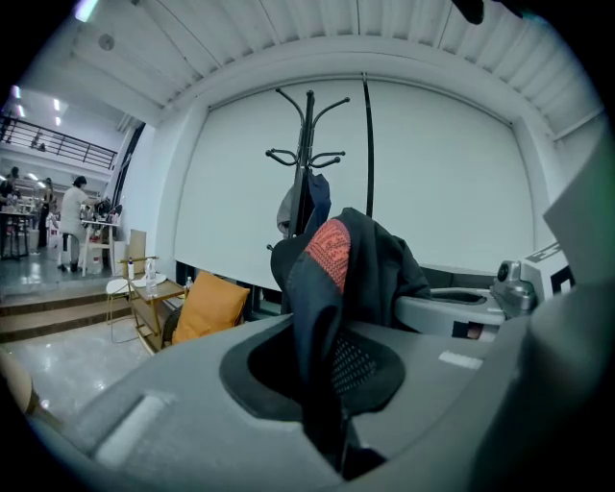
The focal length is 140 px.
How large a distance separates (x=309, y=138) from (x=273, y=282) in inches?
32.21

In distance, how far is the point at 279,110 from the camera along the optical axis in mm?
975

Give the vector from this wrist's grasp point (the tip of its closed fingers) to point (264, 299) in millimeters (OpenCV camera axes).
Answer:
(-471, 547, 1365)

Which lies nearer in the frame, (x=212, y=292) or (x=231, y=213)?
(x=212, y=292)

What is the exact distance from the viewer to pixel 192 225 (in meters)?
1.14

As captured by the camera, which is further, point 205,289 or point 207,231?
point 207,231

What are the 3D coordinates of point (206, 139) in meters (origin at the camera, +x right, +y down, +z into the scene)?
(-1.090, -1.119, 1.168)

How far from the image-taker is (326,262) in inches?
3.52

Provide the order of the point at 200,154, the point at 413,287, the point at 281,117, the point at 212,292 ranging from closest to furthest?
the point at 413,287, the point at 212,292, the point at 281,117, the point at 200,154

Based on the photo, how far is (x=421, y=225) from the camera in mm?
728

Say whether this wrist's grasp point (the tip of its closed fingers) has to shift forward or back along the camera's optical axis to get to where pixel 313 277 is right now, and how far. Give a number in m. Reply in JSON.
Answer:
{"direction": "back", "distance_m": 0.022}

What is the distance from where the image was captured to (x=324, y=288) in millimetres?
84

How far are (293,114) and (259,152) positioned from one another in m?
0.42

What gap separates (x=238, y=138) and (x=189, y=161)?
689mm

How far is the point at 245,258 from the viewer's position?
97.2 centimetres

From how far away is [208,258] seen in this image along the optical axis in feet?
3.50

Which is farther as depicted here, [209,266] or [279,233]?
[209,266]

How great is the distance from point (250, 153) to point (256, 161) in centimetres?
12.0

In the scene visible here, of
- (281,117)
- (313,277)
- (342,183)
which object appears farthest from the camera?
(281,117)

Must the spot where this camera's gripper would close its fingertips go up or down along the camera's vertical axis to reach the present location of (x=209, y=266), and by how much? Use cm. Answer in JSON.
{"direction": "down", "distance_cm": 13.5}

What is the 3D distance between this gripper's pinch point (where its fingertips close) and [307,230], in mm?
334

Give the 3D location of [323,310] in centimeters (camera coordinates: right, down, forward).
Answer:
(0.9, 3.9, 7.9)

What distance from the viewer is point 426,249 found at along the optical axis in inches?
28.24

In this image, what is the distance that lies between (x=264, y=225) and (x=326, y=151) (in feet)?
2.13

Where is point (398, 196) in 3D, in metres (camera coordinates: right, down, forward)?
(0.543, -0.284, 0.766)

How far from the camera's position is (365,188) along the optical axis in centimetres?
81.1

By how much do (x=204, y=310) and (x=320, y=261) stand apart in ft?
2.85
